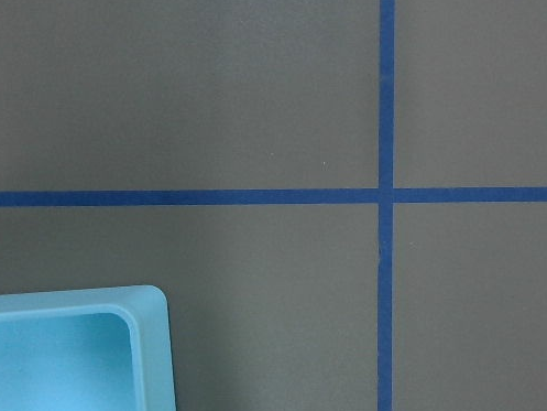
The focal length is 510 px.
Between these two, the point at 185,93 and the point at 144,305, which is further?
the point at 185,93

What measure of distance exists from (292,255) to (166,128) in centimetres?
11.9

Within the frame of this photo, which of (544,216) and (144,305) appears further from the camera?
(544,216)

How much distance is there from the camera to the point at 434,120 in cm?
34.1

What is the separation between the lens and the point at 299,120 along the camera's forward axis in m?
0.342

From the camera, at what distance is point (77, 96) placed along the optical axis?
0.342 meters

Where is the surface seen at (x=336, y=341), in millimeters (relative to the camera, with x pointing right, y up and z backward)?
(43, -94, -346)

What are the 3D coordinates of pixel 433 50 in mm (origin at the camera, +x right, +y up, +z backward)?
(107, 104, -340)

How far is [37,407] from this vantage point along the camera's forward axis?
0.343m

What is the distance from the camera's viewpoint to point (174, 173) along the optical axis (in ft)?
1.127

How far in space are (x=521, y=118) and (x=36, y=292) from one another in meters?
0.346

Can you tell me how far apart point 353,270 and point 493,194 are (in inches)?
4.32

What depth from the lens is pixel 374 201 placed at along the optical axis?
343 mm

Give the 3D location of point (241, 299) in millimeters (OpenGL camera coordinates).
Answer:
(-22, -64, -346)

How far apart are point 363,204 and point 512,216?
4.10 inches

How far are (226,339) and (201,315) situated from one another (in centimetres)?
2.3

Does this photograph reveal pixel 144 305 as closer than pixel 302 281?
Yes

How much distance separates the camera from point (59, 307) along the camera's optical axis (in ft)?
0.801

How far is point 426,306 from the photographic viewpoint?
0.345 meters

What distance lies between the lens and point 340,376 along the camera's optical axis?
0.347 meters

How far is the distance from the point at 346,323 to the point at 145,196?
0.527ft
